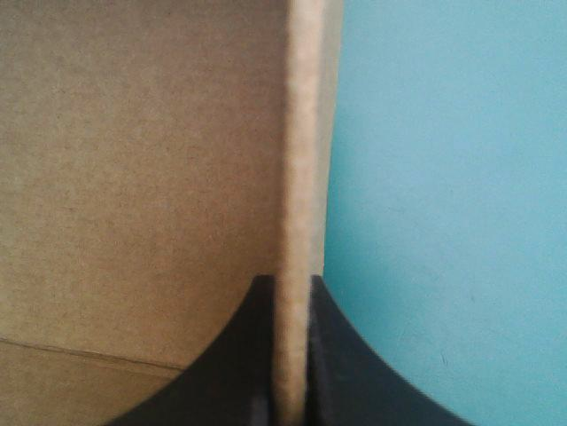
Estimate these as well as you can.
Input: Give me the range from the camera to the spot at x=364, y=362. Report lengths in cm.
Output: 7.8 cm, roughly.
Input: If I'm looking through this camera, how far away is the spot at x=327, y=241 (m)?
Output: The spot at x=327, y=241 sits about 0.262 m away.
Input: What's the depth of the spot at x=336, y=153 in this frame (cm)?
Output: The depth is 26.7 cm.
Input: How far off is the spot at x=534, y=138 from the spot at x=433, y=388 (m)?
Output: Roughly 0.152 m in a straight line.
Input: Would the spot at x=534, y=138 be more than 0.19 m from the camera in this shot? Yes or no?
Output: yes
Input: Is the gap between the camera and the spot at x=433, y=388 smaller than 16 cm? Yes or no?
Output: no
